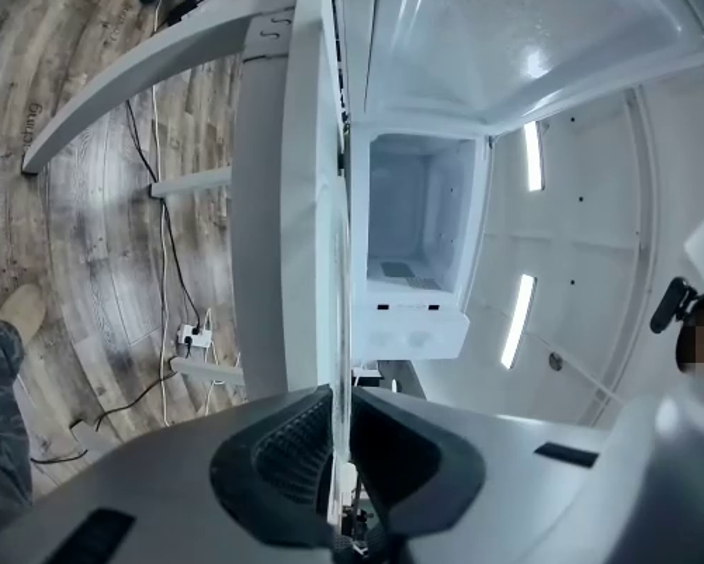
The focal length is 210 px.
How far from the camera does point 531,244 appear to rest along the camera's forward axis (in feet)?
9.367

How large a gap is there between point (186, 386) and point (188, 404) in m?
0.099

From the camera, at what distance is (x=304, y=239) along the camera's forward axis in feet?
0.395

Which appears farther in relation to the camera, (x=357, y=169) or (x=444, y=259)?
(x=444, y=259)

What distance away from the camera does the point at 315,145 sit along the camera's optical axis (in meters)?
0.112

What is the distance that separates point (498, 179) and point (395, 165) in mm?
4520

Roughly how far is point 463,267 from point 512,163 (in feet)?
14.532

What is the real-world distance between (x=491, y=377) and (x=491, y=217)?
3179 millimetres

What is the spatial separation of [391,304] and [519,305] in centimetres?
272.0

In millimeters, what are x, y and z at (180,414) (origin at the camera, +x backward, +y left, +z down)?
(-693, 765, 601)

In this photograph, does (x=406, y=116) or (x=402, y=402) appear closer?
(x=402, y=402)

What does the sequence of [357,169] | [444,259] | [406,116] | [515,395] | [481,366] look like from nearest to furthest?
[406,116]
[357,169]
[444,259]
[515,395]
[481,366]

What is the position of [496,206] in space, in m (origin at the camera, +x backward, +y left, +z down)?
(-3.717, -2.945, -1.532)

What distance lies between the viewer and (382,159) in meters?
0.501

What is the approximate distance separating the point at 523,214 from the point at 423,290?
157.97 inches

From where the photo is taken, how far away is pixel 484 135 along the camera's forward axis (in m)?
0.271

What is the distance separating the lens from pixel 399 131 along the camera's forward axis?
288 millimetres

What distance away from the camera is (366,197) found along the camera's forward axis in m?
0.328

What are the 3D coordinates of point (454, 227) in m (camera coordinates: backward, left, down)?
(-0.424, -0.220, -0.117)

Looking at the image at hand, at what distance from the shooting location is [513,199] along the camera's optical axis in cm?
321.9

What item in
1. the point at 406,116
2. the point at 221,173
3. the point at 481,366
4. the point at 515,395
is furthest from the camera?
the point at 481,366

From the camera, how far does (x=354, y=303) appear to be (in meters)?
0.404

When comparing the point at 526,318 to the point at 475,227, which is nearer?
the point at 475,227
